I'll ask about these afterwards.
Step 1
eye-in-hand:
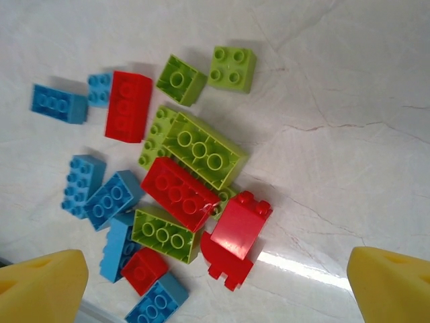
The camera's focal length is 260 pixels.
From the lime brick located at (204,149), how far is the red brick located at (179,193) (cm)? 4.3
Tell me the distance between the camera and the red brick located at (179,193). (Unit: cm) 22.3
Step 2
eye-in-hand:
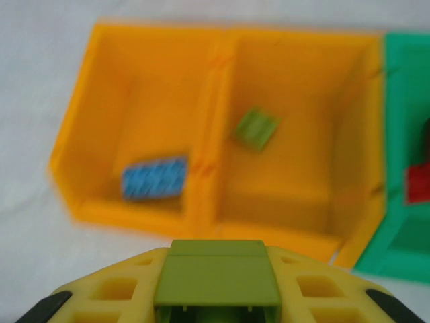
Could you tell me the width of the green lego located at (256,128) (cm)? 3.3
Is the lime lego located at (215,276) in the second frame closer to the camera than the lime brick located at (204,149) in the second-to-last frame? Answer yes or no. yes
